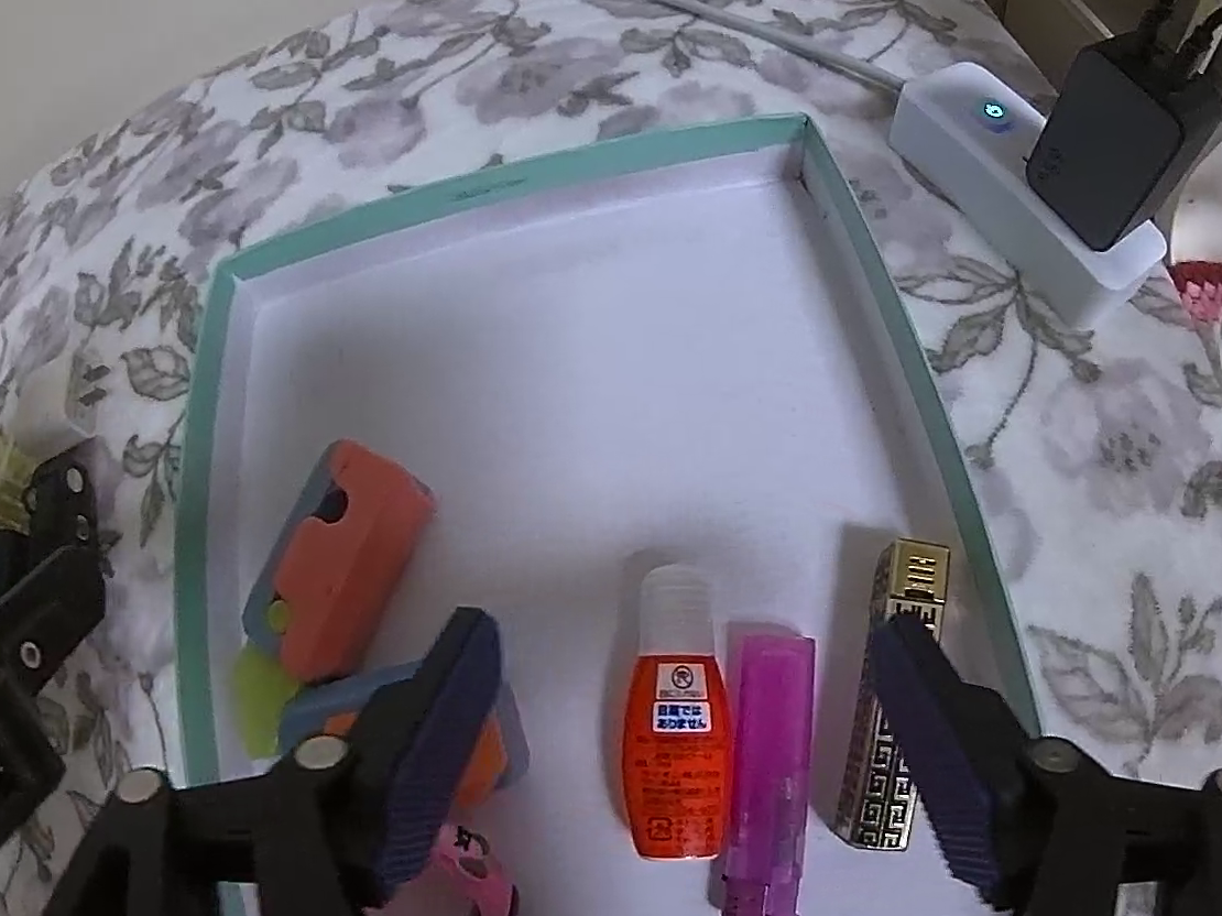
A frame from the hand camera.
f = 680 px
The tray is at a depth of 21 centimeters.
